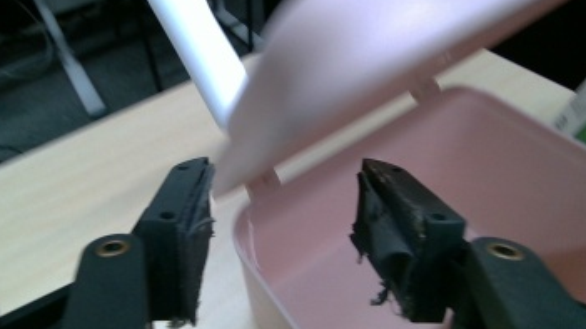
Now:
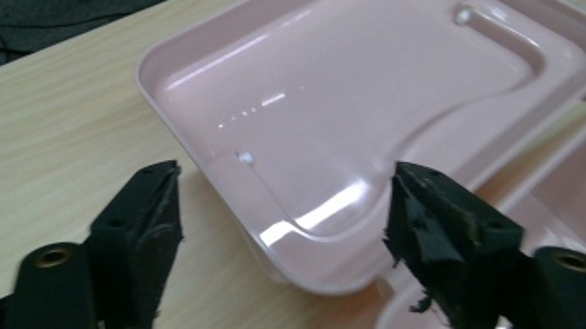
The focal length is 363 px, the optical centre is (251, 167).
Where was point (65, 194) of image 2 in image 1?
[71, 239]
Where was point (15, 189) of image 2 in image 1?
[33, 239]
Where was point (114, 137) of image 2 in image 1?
[109, 196]
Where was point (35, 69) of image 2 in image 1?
[54, 155]
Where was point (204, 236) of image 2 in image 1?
hidden
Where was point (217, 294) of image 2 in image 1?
hidden
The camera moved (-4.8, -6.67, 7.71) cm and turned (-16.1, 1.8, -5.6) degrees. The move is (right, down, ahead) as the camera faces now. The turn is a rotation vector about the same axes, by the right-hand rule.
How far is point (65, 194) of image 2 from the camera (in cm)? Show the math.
Match in image 1: (71, 239)
Lens distortion: small
With the camera's turn undone = (71, 239) rotated by (16.1, -1.8, 5.6) degrees = (57, 118)
Disparity in y = 118 − 194 = -76 px
Pixels from centre = 118 − 167 = -49 px
Depth = (focal length × move down − pixels from centre × move ahead) / disparity = (363 × (-6.67) − (-49) × 7.71) / (-76) = (-2421.21 − (-377.79)) / (-76) = -2043.42 / (-76) = 26.9 cm
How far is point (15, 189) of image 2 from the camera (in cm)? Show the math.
Match in image 1: (33, 239)
Lens distortion: small
With the camera's turn undone = (33, 239) rotated by (16.1, -1.8, 5.6) degrees = (18, 114)
Disparity in y = 114 − 189 = -75 px
Pixels from centre = 114 − 167 = -53 px
Depth = (focal length × move down − pixels from centre × move ahead) / disparity = (363 × (-6.67) − (-53) × 7.71) / (-75) = (-2421.21 − (-408.63)) / (-75) = -2012.58 / (-75) = 26.8 cm
